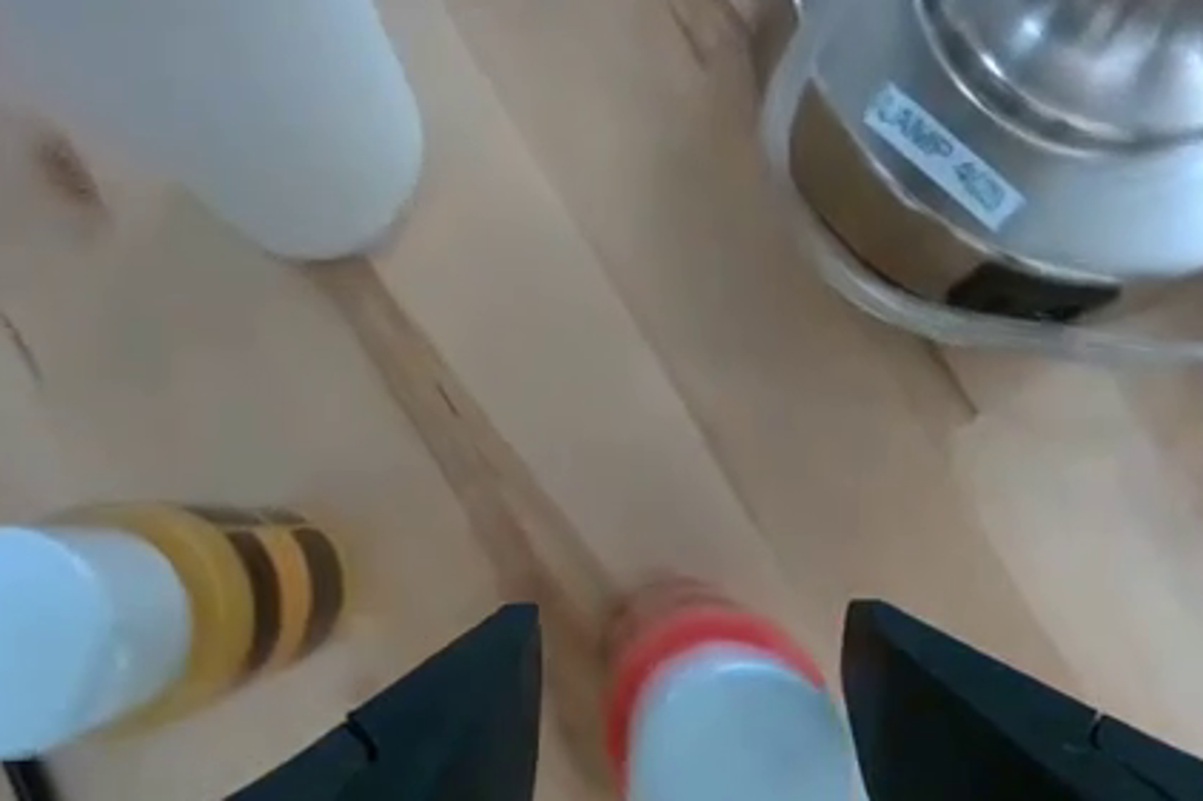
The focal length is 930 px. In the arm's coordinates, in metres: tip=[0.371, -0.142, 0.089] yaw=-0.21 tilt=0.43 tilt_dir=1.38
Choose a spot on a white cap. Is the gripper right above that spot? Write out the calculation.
White cap: pixel (722, 756)
Where the gripper would land: (715, 649)
Error right in the image ≈ 0.001 m
Error up in the image ≈ -0.012 m
Image right, in the arm's axes = (cos(yaw), sin(yaw)) = (cos(-0.21), sin(-0.21)) = (0.978, -0.208)
Image up, in the arm's axes = (-sin(yaw), cos(yaw)) = (0.208, 0.978)
Move = error right × image right + error up × image up = 0.001 × (0.978, -0.208) + (-0.012) × (0.208, 0.978) = (-0.002, -0.012) m
New position = tip + move = (0.371, -0.142) + (-0.002, -0.012) = (0.369, -0.154) m
Distance to move = √((-0.002)² + (-0.012)²) = 0.012 m
Lined up (within 0.02 m)? 0.012 < 0.02, so yes
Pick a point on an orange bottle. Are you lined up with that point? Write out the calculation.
Orange bottle: pixel (35, 639)
Where the gripper would land: (715, 649)
Error right in the image ≈ -0.078 m
Error up in the image ≈ 0.002 m
Image right, in the arm's axes = (cos(yaw), sin(yaw)) = (cos(-0.21), sin(-0.21)) = (0.978, -0.208)
Image up, in the arm's axes = (-sin(yaw), cos(yaw)) = (0.208, 0.978)
Move = error right × image right + error up × image up = -0.078 × (0.978, -0.208) + 0.002 × (0.208, 0.978) = (-0.076, 0.018) m
New position = tip + move = (0.371, -0.142) + (-0.076, 0.018) = (0.295, -0.124) m
Distance to move = √((-0.076)² + 0.018²) = 0.078 m
Lined up (within 0.02 m)? 0.078 ≥ 0.02, so no
